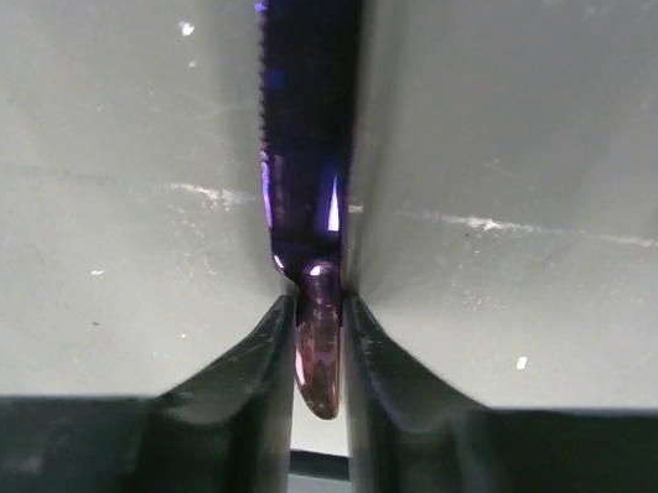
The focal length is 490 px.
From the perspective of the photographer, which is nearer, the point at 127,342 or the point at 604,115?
the point at 604,115

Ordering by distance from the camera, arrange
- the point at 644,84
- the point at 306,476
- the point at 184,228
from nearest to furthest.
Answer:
the point at 644,84 < the point at 184,228 < the point at 306,476

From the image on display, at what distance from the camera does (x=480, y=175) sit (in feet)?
0.317

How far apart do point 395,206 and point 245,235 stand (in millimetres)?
36

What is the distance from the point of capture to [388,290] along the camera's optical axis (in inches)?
5.15

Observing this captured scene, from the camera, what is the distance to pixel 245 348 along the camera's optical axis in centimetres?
9.8

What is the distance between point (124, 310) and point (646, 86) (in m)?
0.139

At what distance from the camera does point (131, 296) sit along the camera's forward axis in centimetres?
13.8

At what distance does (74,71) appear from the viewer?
0.087 m

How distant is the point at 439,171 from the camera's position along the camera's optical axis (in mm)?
97

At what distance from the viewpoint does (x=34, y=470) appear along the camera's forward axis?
1.21 inches

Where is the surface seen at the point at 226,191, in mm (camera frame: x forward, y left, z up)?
(107, 23, 12)

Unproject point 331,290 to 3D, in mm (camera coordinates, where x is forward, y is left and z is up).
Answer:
(124, -1, -11)

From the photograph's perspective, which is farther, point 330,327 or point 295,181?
point 330,327

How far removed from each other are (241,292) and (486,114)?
0.257ft

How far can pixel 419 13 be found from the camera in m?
0.073

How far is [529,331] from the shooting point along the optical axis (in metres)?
0.140

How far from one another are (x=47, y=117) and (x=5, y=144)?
0.050 feet

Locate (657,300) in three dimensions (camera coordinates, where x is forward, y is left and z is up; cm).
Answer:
(12.3, -8.4, -1.4)

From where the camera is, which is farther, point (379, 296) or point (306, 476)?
point (306, 476)

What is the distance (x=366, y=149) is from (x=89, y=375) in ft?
0.498

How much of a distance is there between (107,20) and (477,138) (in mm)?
67

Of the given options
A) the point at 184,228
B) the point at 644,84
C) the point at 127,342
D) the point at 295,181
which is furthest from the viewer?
the point at 127,342
